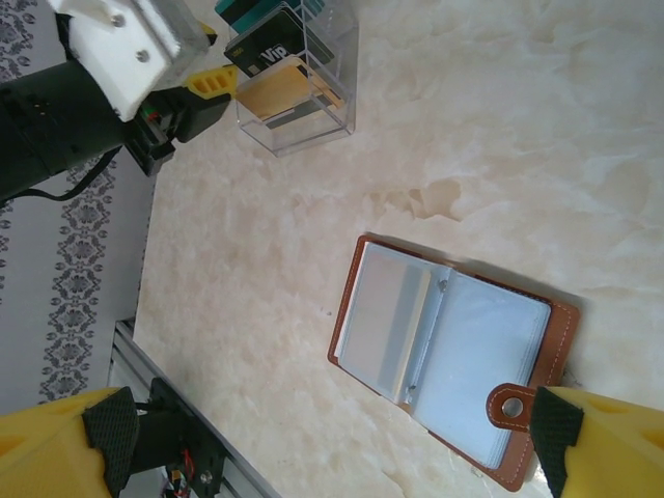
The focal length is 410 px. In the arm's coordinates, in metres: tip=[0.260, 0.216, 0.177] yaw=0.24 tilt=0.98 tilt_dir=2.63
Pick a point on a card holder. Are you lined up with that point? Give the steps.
Card holder: pixel (447, 357)
Going straight down, the gripper lands at: (568, 356)
Gap right in the picture ≈ -0.065 m
Gap up in the picture ≈ -0.004 m
Picture right, in the arm's axes = (cos(yaw), sin(yaw)) = (cos(0.24), sin(0.24)) = (0.971, 0.238)
Picture up, in the arm's axes = (-sin(yaw), cos(yaw)) = (-0.238, 0.971)
Move = gap right · picture right + gap up · picture up = -0.065 · (0.971, 0.238) + (-0.004) · (-0.238, 0.971) = (-0.062, -0.019) m
New position = tip + move = (0.260, 0.216) + (-0.062, -0.019) = (0.198, 0.197) m
Distance to move = √((-0.062)² + (-0.019)²) = 0.065 m
Lined up (within 0.02 m)? 0.065 ≥ 0.02, so no
